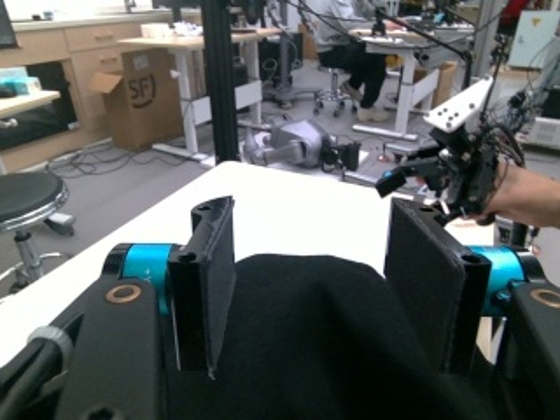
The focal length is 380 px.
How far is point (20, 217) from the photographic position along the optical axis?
101.9 cm

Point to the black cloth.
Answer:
[324, 333]

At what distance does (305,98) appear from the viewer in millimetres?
3921

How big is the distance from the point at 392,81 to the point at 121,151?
9.113 feet

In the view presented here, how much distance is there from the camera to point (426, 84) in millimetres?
2933

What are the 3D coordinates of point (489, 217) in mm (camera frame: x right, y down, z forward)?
(259, 10, 472)

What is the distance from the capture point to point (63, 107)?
8.786ft

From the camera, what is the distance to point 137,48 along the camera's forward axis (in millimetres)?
2546

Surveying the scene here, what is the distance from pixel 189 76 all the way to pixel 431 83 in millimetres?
1878

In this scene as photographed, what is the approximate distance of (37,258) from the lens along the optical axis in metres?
1.259

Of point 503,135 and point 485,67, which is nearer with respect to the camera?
point 503,135

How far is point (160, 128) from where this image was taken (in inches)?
111.47

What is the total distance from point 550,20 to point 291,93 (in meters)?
2.700

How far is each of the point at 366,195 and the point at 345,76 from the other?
3176 mm

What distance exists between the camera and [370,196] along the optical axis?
72.5 centimetres

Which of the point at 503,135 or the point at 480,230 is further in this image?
the point at 480,230

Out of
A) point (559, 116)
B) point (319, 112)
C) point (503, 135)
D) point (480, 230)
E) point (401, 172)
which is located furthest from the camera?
point (319, 112)

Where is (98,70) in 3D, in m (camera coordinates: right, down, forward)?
(-1.347, -1.035, 2.790)
